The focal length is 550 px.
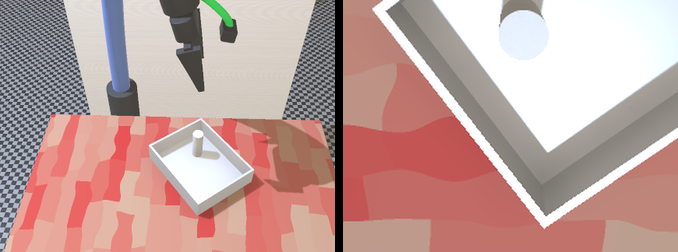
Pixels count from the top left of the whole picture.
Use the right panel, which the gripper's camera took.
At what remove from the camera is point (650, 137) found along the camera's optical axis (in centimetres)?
33.0

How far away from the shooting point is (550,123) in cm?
36.4

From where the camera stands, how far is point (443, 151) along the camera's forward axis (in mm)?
373

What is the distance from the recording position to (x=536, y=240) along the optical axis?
39.3 centimetres

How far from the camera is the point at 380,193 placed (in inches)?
15.05

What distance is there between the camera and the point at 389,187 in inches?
15.00

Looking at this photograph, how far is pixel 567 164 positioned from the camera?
373 millimetres

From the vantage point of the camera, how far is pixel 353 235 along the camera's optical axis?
39.2cm

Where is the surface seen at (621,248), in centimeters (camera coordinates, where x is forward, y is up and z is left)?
(39.6, -8.4, -7.6)
